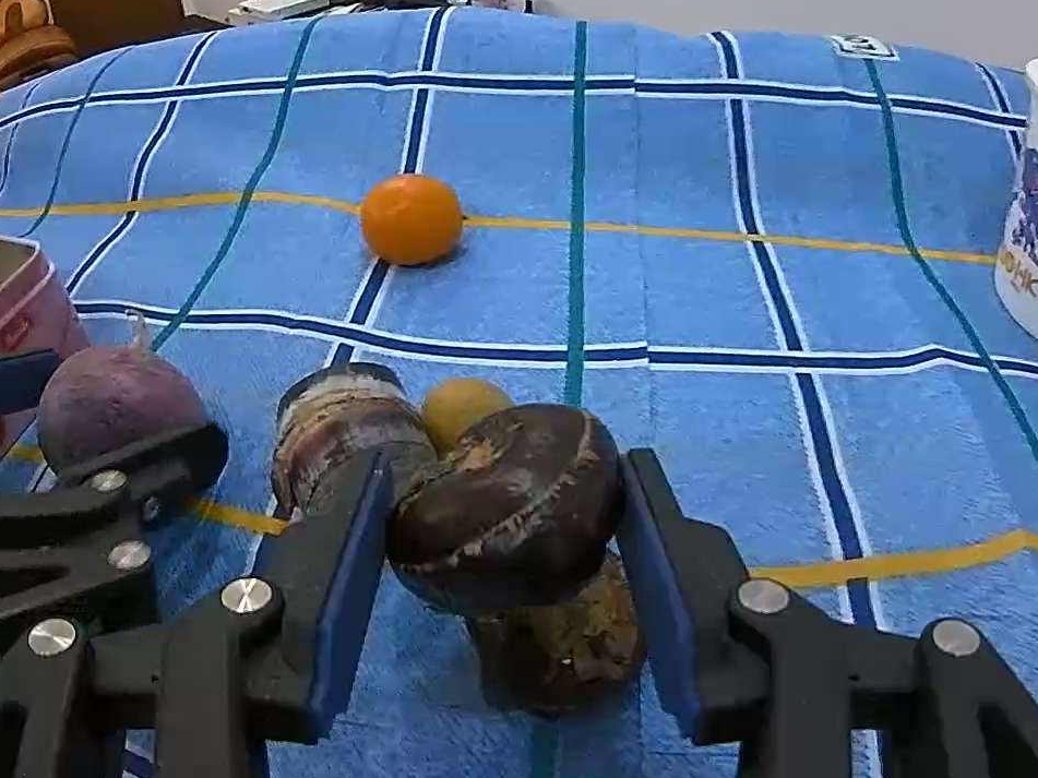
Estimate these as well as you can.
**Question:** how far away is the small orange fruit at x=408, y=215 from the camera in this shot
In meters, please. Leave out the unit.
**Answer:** 0.255

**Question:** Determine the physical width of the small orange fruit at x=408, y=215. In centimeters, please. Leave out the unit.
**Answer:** 4.0

